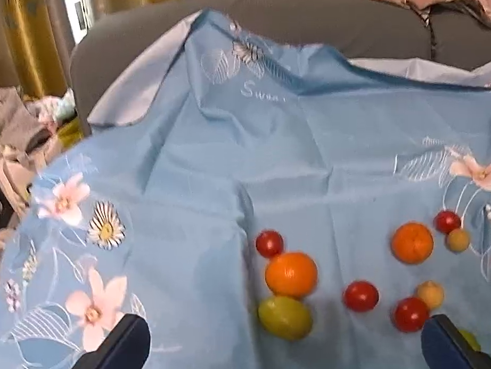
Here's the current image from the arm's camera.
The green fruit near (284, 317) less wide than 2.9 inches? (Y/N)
Y
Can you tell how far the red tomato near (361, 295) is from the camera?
approx. 10.6 inches
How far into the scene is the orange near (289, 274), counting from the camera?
approx. 10.6 inches
